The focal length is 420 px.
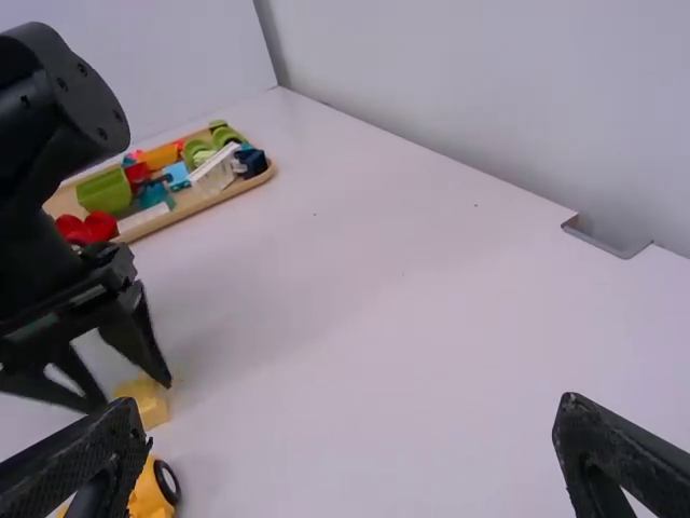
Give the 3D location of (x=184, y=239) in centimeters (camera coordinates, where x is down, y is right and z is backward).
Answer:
(-2.9, -18.9, -49.5)

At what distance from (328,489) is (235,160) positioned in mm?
436

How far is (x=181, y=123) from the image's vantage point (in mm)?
837

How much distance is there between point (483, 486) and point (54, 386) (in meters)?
0.267

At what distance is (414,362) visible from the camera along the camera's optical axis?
0.300m

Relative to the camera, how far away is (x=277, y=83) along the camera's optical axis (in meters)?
0.907

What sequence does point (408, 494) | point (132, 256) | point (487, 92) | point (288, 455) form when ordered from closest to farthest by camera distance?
point (408, 494)
point (288, 455)
point (132, 256)
point (487, 92)

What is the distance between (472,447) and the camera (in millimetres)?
246

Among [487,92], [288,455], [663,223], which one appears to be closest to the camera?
[288,455]

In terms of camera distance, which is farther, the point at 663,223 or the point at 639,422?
the point at 663,223

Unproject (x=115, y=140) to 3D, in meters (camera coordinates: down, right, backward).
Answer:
(-0.065, -0.122, -0.222)

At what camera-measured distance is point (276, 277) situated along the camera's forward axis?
40.4 centimetres

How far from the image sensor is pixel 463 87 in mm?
479

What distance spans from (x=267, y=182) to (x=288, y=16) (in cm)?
40.4

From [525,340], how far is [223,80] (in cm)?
78.3

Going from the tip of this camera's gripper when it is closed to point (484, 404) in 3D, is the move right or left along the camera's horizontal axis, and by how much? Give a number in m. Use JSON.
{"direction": "right", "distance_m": 0.086}

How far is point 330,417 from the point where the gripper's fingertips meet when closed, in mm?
197

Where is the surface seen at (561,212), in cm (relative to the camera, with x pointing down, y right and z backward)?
(-4.9, 20.3, -39.7)

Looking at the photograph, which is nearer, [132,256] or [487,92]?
[132,256]

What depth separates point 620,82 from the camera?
328 millimetres

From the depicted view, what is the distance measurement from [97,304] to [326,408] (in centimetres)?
15.8

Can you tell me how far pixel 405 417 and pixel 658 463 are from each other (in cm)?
21.7

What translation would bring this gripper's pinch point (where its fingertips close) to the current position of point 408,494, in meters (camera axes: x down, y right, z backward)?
(0.093, 0.034, -0.139)

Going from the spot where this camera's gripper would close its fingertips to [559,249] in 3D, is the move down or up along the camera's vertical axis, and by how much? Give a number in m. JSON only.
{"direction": "up", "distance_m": 0.047}

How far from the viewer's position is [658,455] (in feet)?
0.212

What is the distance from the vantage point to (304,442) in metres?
0.270
